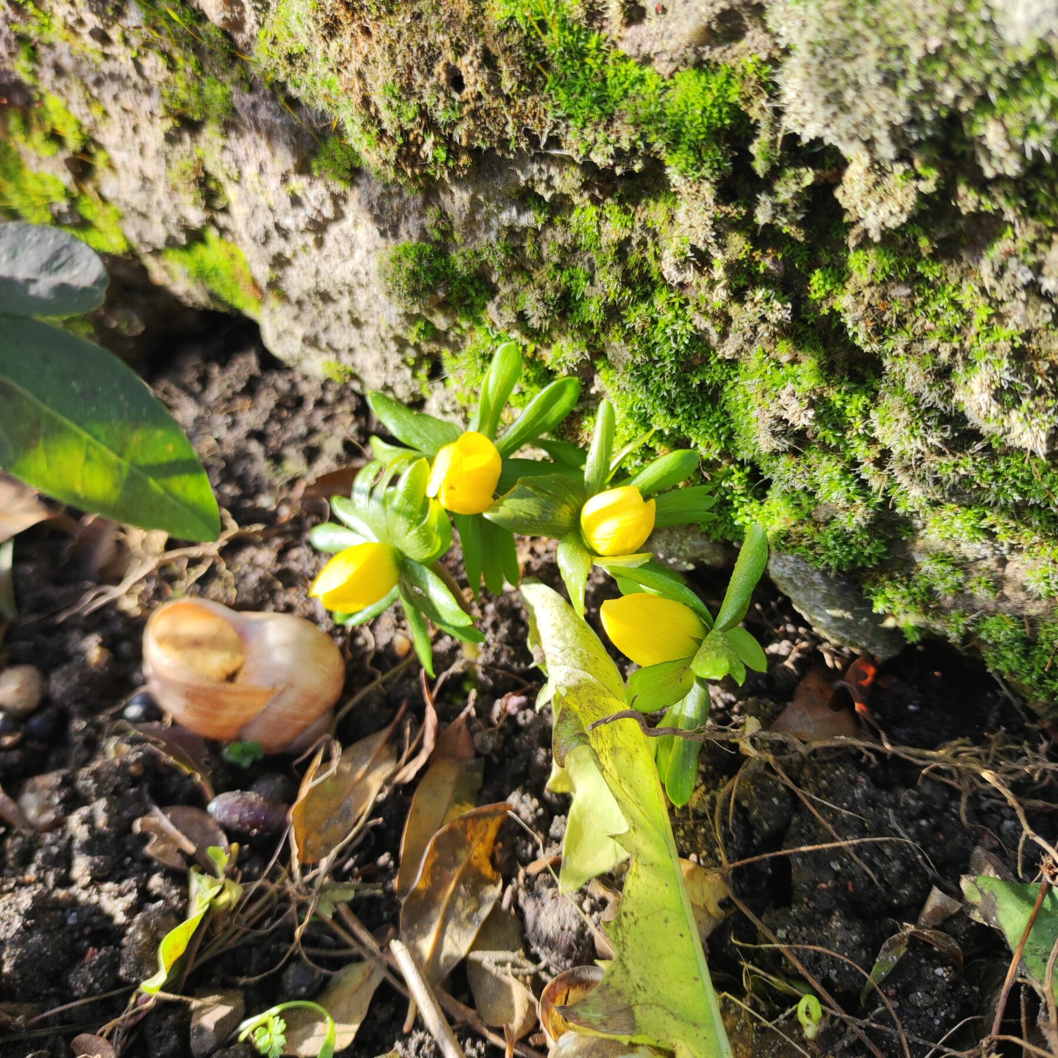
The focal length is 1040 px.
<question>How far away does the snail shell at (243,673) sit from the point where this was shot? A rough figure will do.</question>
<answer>Approx. 21 centimeters.</answer>
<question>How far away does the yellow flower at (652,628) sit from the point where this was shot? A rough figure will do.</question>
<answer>Approx. 18 centimeters.</answer>
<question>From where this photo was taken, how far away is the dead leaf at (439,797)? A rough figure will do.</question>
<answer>Approx. 21 centimeters.</answer>
